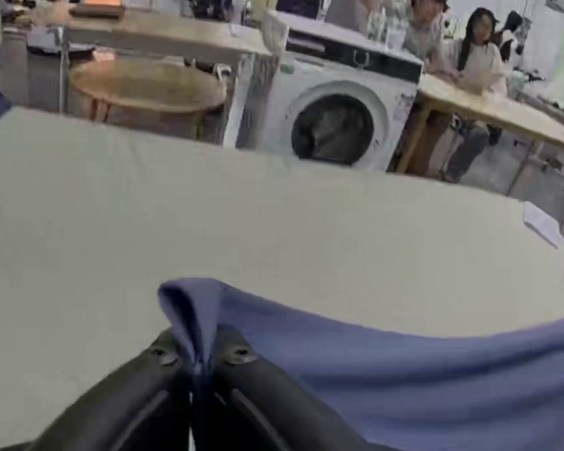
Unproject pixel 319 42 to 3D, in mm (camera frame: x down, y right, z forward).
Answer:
(-638, 156, 1239)

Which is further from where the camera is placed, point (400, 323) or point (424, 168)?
point (424, 168)

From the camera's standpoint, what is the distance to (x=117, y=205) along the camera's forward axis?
0.607 m

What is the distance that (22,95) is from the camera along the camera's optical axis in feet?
6.717

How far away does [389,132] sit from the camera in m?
1.522

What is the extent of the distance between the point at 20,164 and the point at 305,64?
3.326ft

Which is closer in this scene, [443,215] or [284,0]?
[443,215]

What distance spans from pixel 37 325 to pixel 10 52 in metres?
3.712

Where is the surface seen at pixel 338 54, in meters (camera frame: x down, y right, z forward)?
(-0.602, 0.224, 1.272)

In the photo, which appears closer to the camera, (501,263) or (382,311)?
(382,311)

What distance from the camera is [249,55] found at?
4.138ft

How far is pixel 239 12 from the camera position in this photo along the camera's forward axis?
2363 millimetres

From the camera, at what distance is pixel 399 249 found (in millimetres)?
766

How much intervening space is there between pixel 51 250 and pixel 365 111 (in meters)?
1.290

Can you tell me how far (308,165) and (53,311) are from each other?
2.383 feet

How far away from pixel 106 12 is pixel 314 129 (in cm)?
100.0

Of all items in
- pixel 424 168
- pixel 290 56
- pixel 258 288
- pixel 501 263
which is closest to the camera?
pixel 258 288

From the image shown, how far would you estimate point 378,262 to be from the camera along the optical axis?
0.709m

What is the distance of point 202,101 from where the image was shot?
152.6 centimetres

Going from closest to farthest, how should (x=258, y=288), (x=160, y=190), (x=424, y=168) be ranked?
(x=258, y=288), (x=160, y=190), (x=424, y=168)

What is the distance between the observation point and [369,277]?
667mm

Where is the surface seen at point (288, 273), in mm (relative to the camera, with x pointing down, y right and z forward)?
(77, 13, 612)

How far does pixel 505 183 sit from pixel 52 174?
3.675 metres
